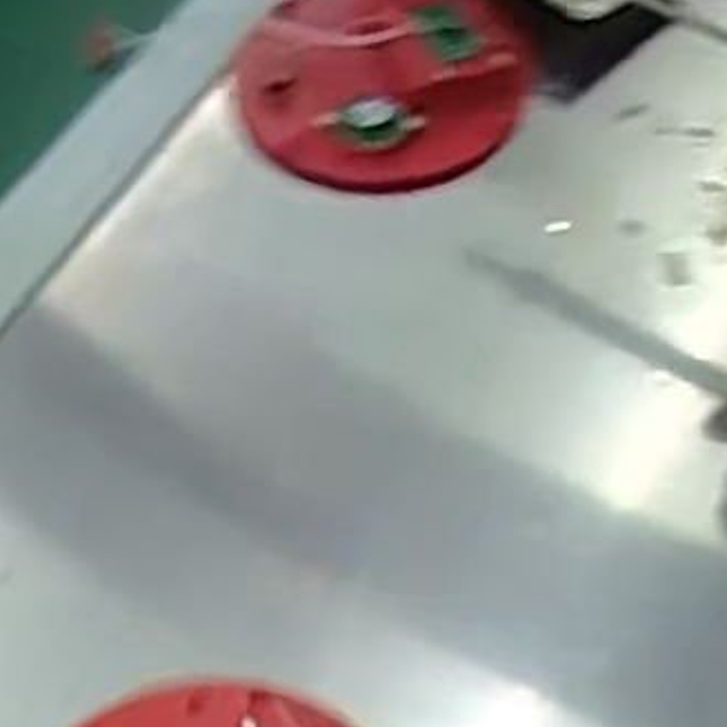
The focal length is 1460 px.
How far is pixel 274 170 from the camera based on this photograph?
58.1 cm

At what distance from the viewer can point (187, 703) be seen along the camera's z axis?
428mm

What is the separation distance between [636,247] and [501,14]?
11.6 centimetres

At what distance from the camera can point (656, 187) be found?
566 millimetres

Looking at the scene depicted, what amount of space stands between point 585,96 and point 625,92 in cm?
1.7

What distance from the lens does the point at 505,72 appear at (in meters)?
0.58

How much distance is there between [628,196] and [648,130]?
3.6 cm

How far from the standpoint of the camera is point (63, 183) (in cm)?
62.9

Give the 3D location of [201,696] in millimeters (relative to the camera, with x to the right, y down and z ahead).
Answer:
(-47, 96, 428)

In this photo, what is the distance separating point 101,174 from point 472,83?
170mm

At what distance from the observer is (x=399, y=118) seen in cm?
57.2

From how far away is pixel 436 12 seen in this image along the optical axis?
60.2cm

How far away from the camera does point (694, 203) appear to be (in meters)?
0.56

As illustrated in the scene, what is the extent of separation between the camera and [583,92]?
1.954ft

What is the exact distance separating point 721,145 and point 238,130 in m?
0.19

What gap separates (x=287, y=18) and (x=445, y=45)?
73 millimetres

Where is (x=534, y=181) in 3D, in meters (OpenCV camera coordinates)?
(0.068, -0.072, 0.573)

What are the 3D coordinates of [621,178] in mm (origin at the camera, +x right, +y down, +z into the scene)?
(101, -72, 569)
